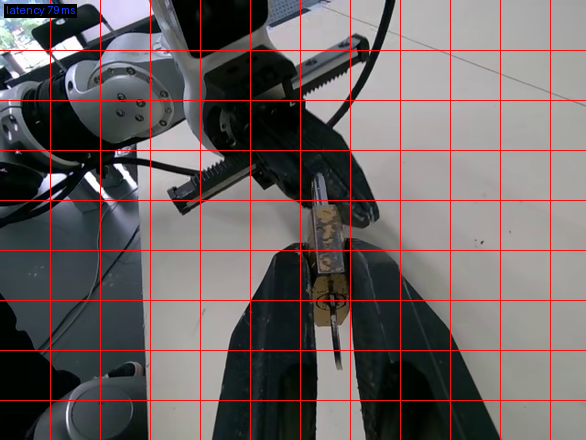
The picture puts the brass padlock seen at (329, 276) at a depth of 86 mm.
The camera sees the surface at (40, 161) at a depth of 254 mm.
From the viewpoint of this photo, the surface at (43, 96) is 237 mm away.
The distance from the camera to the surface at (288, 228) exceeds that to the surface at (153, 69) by 49 mm.
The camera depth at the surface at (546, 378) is 164 mm.
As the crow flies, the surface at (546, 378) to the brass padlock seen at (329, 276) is 148 mm.
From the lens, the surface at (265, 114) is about 180 mm away.
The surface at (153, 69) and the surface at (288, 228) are 139 mm apart.
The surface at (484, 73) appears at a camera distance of 346 mm.
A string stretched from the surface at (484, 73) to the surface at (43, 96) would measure 374 mm.
